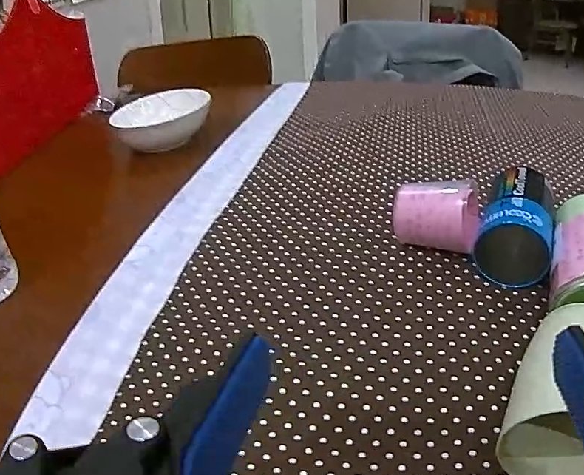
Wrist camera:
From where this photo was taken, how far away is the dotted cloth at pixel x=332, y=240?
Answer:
43.4 cm
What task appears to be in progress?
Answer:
Possibly gathering or sorting cups.
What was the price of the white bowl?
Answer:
The photo cannot show that.
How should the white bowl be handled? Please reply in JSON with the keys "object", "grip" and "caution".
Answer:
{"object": "white bowl", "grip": "hold gently by the rim", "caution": "keep it level and set it down softly, as it may be breakable"}
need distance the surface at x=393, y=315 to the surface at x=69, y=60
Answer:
86.8 cm
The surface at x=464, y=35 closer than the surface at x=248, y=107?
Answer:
no
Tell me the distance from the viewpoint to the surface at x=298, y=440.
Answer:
26.4 cm
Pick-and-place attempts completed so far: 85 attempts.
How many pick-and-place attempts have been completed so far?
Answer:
85 attempts.
